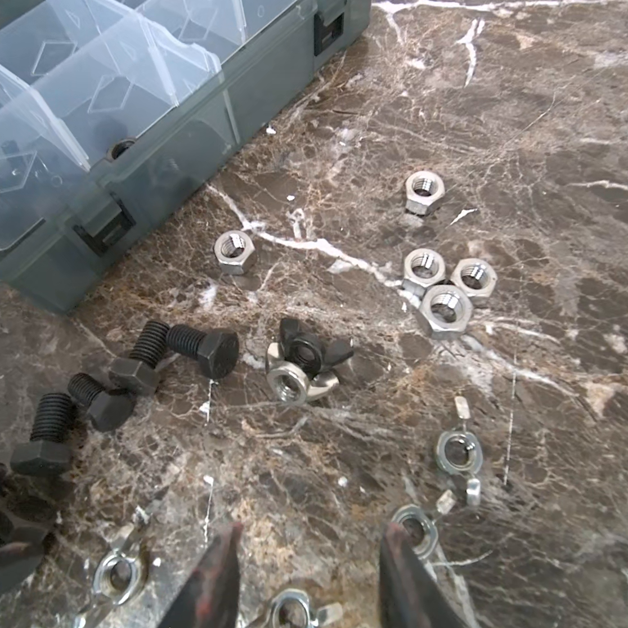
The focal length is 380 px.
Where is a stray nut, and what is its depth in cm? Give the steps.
Position in the image: (235, 249)
Endpoints: (234, 230), (234, 274)
Apparent span = 274 − 230 = 44 px
Actual span ≈ 2.4 cm
Depth = focal length × actual span ÷ apparent span = 380 × 2.4 ÷ 44 = 20.7 cm
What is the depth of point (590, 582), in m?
0.149
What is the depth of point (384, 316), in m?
0.199
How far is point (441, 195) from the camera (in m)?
0.214
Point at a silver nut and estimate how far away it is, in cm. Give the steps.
Position in the image: (426, 191)
Endpoints: (425, 170), (425, 215)
Apparent span = 215 − 170 = 45 px
Actual span ≈ 2.6 cm
Depth = focal length × actual span ÷ apparent span = 380 × 2.6 ÷ 45 = 22.0 cm
